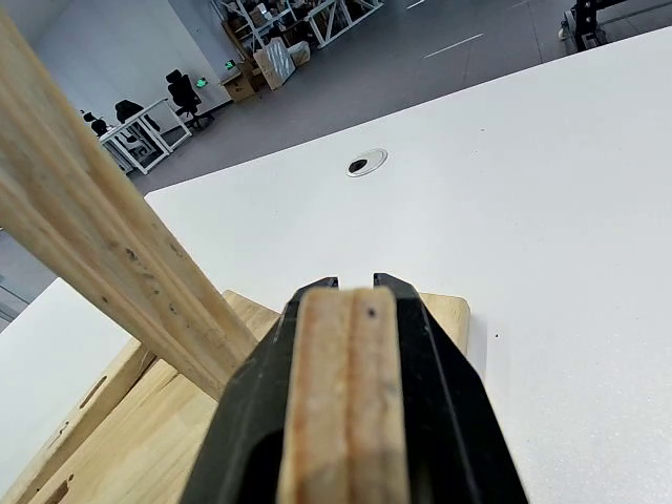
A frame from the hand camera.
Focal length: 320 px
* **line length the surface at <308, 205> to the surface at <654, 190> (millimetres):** 330
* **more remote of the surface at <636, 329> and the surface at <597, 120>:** surface at <597, 120>
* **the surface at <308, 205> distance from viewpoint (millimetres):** 416
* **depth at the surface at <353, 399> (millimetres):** 63
